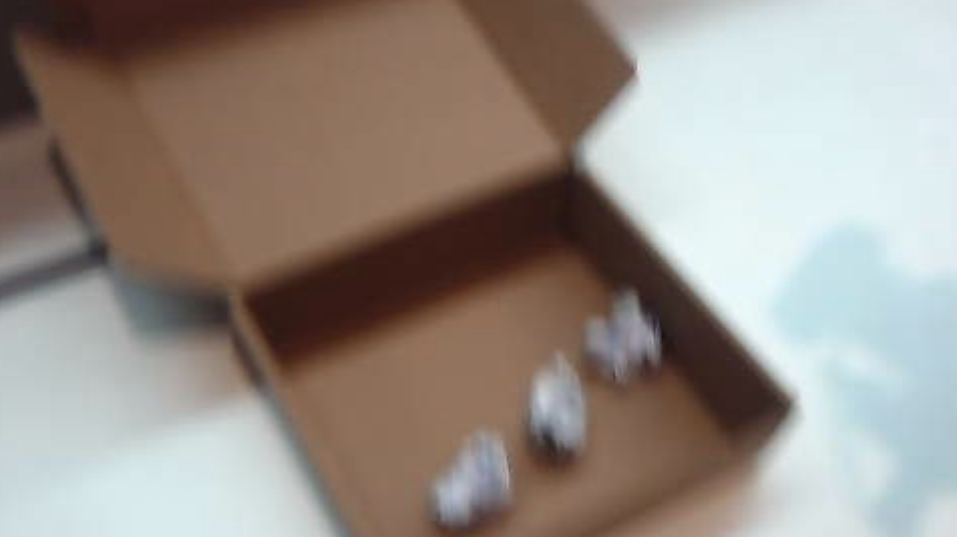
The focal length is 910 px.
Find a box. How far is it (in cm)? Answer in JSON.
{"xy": [318, 103], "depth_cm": 49.8}
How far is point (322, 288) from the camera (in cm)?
47.4
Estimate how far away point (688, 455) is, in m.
0.468
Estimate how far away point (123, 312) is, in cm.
51.2
